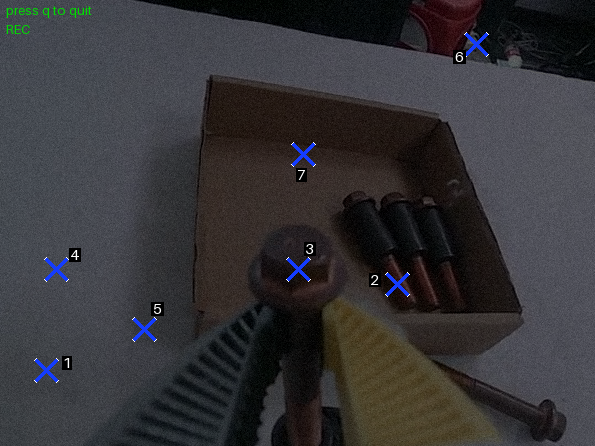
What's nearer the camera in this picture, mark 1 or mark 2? Mark 1.
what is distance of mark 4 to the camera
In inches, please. 9.6 in.
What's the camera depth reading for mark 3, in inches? 4.4 in.
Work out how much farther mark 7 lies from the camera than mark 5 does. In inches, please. 3.7 in.
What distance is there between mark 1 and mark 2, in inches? 6.8 in.
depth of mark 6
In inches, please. 60.3 in.
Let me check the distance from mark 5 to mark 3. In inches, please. 5.9 in.
